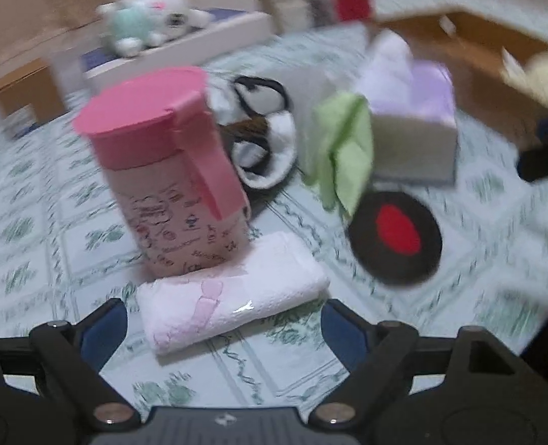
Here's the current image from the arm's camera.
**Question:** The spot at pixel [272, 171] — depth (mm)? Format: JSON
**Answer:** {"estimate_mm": 332}

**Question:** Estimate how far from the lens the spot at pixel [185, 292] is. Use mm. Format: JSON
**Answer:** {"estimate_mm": 231}

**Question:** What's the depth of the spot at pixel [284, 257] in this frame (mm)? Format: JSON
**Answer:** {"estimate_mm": 247}

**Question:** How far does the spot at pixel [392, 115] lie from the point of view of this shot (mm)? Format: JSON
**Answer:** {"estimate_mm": 275}

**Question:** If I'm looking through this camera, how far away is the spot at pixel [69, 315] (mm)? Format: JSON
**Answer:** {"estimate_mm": 254}

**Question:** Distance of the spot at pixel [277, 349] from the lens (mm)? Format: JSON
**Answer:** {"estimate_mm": 222}

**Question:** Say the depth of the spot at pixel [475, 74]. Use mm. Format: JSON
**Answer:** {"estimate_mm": 336}

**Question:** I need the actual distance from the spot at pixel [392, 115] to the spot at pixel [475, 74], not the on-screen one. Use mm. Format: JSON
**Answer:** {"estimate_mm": 155}

